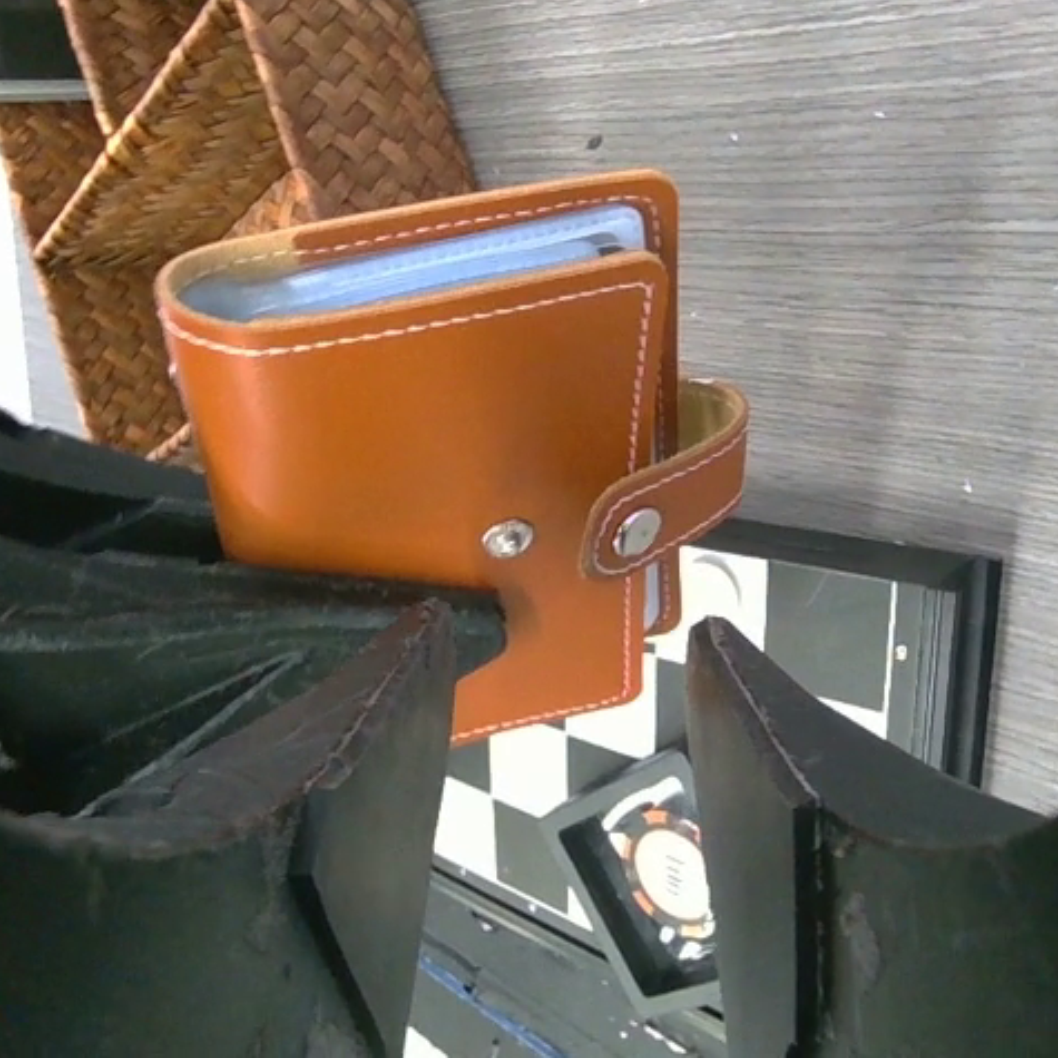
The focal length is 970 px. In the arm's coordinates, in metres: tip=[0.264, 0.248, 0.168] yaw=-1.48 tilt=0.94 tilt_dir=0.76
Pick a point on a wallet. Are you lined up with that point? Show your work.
Wallet: pixel (459, 435)
Where the gripper would land if it went straight down: (939, 508)
Offset right in the image: about -0.014 m
Offset up in the image: about 0.030 m
Image right, in the arm's axes = (cos(yaw), sin(yaw)) = (cos(-1.48), sin(-1.48)) = (0.091, -0.996)
Image up, in the arm's axes = (-sin(yaw), cos(yaw)) = (0.996, 0.091)
Move = offset right * image right + offset up * image up = -0.014 * (0.091, -0.996) + 0.030 * (0.996, 0.091) = (0.029, 0.017) m
New position = tip + move = (0.264, 0.248) + (0.029, 0.017) = (0.293, 0.265) m
Length of the move = sqrt(0.029^2 + 0.017^2) = 0.034 m
Lined up (within 0.02 m)? 0.034 >= 0.02, so no
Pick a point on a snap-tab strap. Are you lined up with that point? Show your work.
Snap-tab strap: pixel (662, 506)
Where the gripper would land if it went straight down: (939, 508)
Offset right in the image: about 0.000 m
Offset up in the image: about 0.017 m
Image right, in the arm's axes = (cos(yaw), sin(yaw)) = (cos(-1.48), sin(-1.48)) = (0.091, -0.996)
Image up, in the arm's axes = (-sin(yaw), cos(yaw)) = (0.996, 0.091)
Move = offset right * image right + offset up * image up = 0.000 * (0.091, -0.996) + 0.017 * (0.996, 0.091) = (0.017, 0.002) m
New position = tip + move = (0.264, 0.248) + (0.017, 0.002) = (0.281, 0.250) m
Length of the move = sqrt(0.017^2 + 0.002^2) = 0.017 m
Lined up (within 0.02 m)? 0.017 < 0.02, so yes
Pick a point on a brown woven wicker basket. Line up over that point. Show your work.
Brown woven wicker basket: pixel (165, 165)
Where the gripper would land if it went straight down: (939, 508)
Offset right in the image: about -0.285 m
Offset up in the image: about 0.111 m
Image right, in the arm's axes = (cos(yaw), sin(yaw)) = (cos(-1.48), sin(-1.48)) = (0.091, -0.996)
Image up, in the arm's axes = (-sin(yaw), cos(yaw)) = (0.996, 0.091)
Move = offset right * image right + offset up * image up = -0.285 * (0.091, -0.996) + 0.111 * (0.996, 0.091) = (0.085, 0.294) m
New position = tip + move = (0.264, 0.248) + (0.085, 0.294) = (0.349, 0.542) m
Length of the move = sqrt(0.085^2 + 0.294^2) = 0.306 m
Lined up before the move (within 0.02 m)? 0.306 >= 0.02, so no
